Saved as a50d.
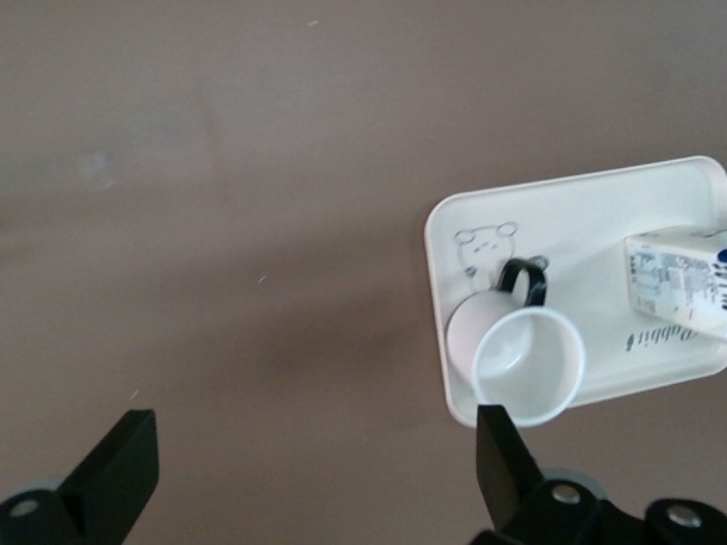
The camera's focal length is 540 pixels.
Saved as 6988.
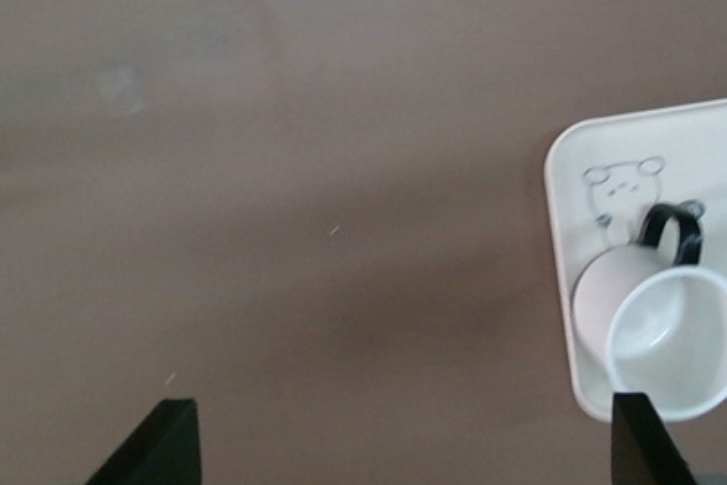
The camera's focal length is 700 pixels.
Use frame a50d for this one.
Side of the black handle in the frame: right.
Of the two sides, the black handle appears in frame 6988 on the right.
